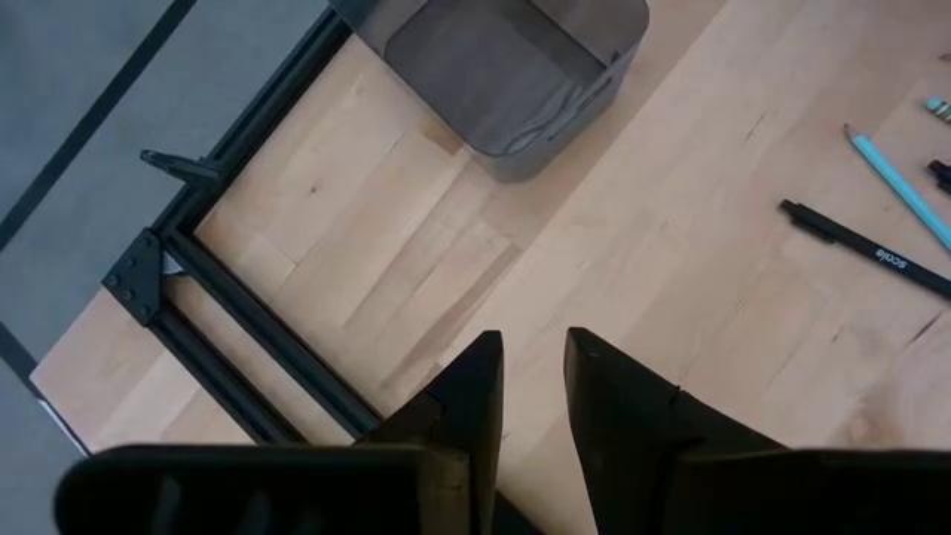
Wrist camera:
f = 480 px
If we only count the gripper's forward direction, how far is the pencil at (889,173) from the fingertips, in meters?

About 0.229 m, forward only.

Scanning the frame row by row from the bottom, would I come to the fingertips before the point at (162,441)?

No.

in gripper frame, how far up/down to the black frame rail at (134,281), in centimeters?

The up/down offset of the black frame rail at (134,281) from the tool axis, in the tool frame, is 8.4 cm down.

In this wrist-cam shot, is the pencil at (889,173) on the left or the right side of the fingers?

Right, that's it.

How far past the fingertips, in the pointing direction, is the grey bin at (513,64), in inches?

12.6 in in the pointing direction.

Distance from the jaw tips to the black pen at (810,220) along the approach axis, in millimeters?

220 mm along the approach axis.

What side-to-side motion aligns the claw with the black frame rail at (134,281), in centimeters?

My estimate is 29.2 cm to the left.

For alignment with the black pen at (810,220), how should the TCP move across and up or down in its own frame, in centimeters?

Aligning the claw with the black pen at (810,220) in the tool frame takes 21.3 cm to the right and 2.2 cm down.

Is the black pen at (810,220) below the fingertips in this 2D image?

No.

